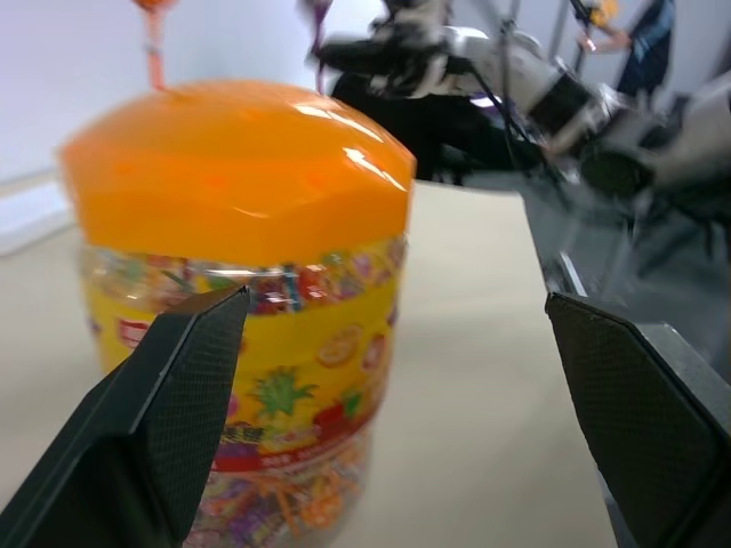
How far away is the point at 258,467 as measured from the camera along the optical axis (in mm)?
178

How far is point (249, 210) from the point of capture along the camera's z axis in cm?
13.0

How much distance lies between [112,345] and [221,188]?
0.074 metres

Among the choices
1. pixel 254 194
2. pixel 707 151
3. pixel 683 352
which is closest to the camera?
pixel 683 352

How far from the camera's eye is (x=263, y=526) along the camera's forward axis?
0.207 metres

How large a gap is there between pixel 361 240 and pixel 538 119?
32.7cm

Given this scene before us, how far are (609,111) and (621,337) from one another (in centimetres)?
38.7

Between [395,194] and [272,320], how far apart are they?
6.0cm

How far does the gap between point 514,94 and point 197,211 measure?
360 millimetres

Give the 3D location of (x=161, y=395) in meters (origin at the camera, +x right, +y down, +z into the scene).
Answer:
(-0.028, 0.016, 0.061)

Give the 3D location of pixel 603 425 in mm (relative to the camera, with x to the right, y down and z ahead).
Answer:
(42, 26, 78)

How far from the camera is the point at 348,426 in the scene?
18.5 cm

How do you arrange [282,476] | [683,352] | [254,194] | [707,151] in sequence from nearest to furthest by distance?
[683,352]
[254,194]
[282,476]
[707,151]

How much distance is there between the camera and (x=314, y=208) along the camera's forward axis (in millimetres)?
137

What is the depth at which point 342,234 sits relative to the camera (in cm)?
14.6

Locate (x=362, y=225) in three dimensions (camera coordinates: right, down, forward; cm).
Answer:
(-0.1, -1.7, 14.9)

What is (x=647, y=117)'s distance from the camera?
15.05 inches

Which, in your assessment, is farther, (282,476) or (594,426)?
(282,476)

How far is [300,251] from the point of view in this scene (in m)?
0.140

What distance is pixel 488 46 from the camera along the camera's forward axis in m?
0.396

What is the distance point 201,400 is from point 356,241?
87 millimetres

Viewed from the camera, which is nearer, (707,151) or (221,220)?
(221,220)

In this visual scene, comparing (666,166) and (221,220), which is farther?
(666,166)
